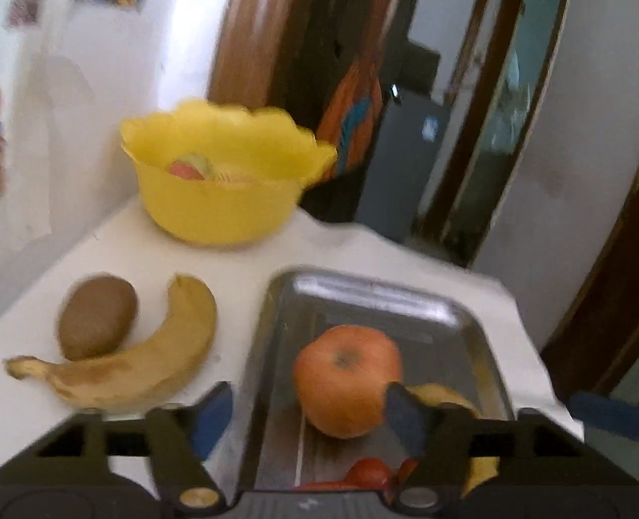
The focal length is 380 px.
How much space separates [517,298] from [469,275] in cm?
91.2

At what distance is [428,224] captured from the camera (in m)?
2.435

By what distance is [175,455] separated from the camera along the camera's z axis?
0.065 m

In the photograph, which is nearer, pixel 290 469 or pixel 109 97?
pixel 290 469

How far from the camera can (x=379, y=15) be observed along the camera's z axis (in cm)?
83.1

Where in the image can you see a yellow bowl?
(224,176)

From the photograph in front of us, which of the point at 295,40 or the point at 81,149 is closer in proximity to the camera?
the point at 81,149

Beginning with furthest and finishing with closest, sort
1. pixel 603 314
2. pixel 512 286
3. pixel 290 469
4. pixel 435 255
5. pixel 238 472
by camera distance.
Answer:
1. pixel 435 255
2. pixel 512 286
3. pixel 603 314
4. pixel 290 469
5. pixel 238 472

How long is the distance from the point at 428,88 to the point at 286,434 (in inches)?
87.15

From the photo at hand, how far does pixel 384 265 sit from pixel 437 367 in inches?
6.39

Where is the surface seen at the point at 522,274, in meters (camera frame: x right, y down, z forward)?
(0.746, 0.041, 1.231)

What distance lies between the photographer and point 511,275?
1.311 m

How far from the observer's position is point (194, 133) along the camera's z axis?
1.367ft

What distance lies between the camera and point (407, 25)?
1143 mm

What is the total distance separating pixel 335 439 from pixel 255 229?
0.695 ft

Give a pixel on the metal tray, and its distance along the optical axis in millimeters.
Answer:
(356,292), 345 millimeters

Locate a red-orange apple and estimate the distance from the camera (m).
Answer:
[346, 377], 0.188 m

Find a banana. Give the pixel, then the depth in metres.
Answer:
[129, 358], 0.187 metres

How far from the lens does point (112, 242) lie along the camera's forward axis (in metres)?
0.323

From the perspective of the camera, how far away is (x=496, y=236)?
4.875ft

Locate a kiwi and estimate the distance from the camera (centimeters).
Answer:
[97,317], 19.6 centimeters

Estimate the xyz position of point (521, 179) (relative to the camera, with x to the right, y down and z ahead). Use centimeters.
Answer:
(83.0, -35.0, 136.2)
